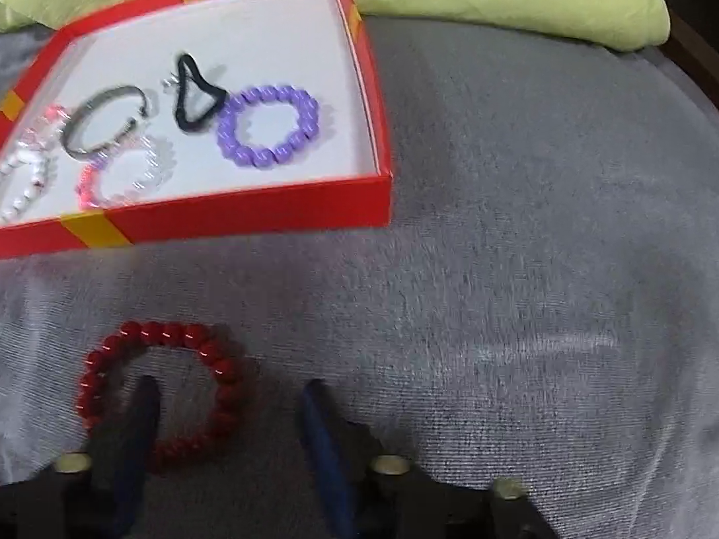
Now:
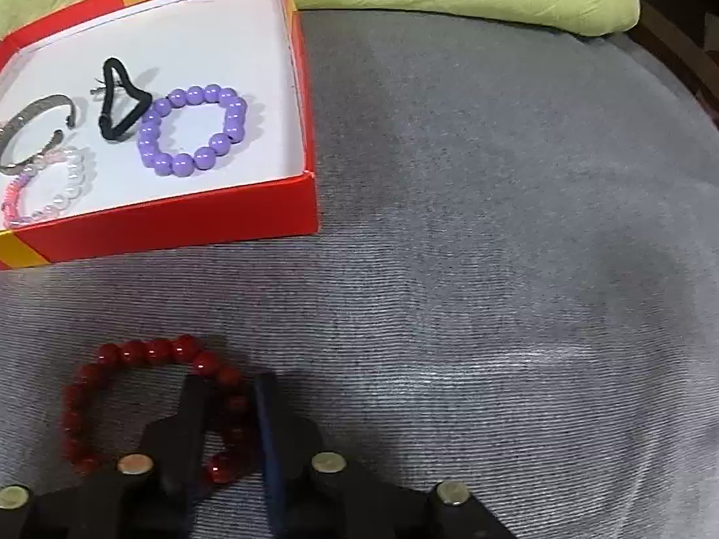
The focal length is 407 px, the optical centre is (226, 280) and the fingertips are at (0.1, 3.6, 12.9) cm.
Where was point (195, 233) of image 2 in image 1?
[278, 221]
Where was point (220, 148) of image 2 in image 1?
[298, 145]
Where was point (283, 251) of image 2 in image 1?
[356, 241]
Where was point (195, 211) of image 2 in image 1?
[280, 201]
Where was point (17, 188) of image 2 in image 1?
[92, 172]
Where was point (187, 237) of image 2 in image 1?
[270, 224]
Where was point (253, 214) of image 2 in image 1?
[333, 206]
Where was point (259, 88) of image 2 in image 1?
[327, 90]
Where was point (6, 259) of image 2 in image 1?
[86, 239]
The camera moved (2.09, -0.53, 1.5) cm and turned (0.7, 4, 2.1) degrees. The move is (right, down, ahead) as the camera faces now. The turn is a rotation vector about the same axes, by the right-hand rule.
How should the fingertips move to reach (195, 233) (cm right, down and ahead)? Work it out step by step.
Match in image 1: (278, 221)
Lens distortion: small
Corrected for the turn = (278, 221) rotated by (-0.7, -4, -2.1) degrees = (247, 225)
Shift in x = 247 − 195 = 52 px
Pixels from centre = 247 − 226 = 21 px
Depth = (focal length × move right − pixels from centre × move ahead) / shift = (407 × 2.09 − 21 × 1.5) / 52 = (850.63 − 31.5) / 52 = 819.13 / 52 = 15.8 cm
Right of the camera = (x − centre x) × depth / focal length = (195 − 226) × 15.8 / 407 = -1.2 cm
Down from the camera = (y − centre y) × depth / focal length = (233 − 280) × 15.8 / 407 = -1.8 cm
From the fingertips = (right, down, depth) − fingertips = (-1.2, -1.8, 15.8) − (0.1, 3.6, 12.9) = (-1.3, -5.4, 2.9) cm
Between the fingers? no
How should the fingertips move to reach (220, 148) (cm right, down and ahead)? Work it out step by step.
Match in image 1: (298, 145)
Lens distortion: too large to triangulate
Depth ≈ 16.7 cm
Right of the camera ≈ -0.2 cm
Down from the camera ≈ -5.6 cm
From the fingertips = (right, down, depth) − fingertips = (-0.2, -5.6, 16.7) − (0.1, 3.6, 12.9) = (-0.3, -9.2, 3.8) cm
Between the fingers? no
